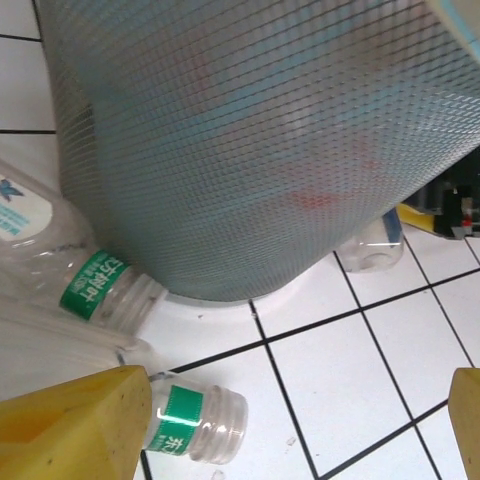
Is the green label seen at [92, 282] located on the left relative to the gripper in this image?
A. Yes
B. No
Answer: A.
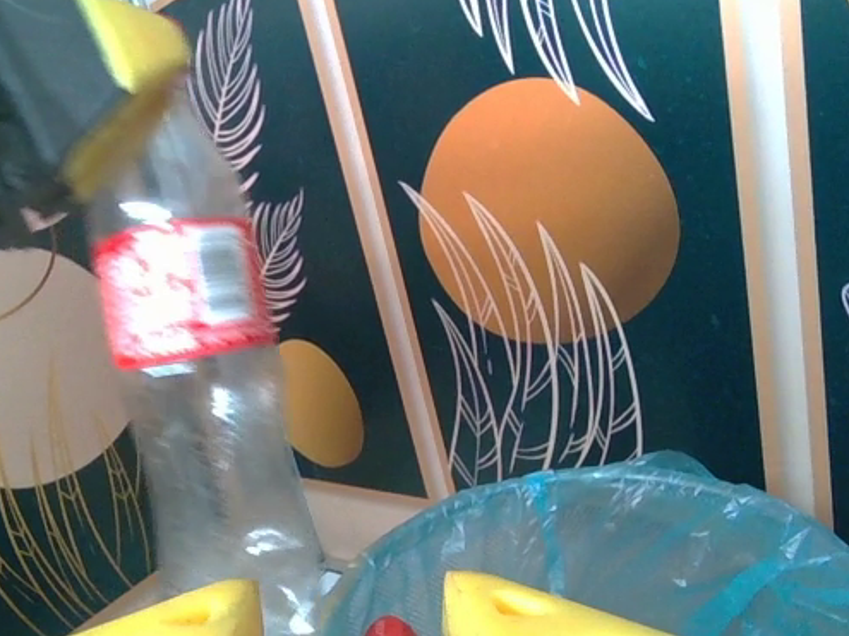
Is the light-blue bag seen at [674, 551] located on the left relative to the gripper in this image?
A. No
B. Yes
Answer: A.
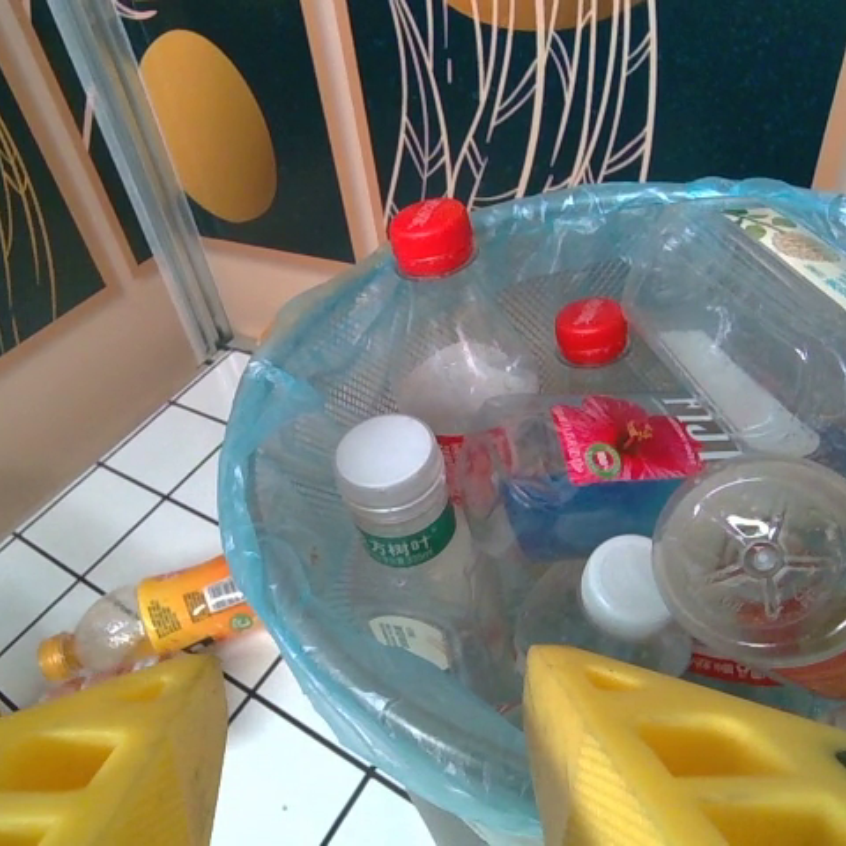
Is the orange label seen at [192, 607] located on the left relative to the gripper in this image?
A. Yes
B. No
Answer: A.
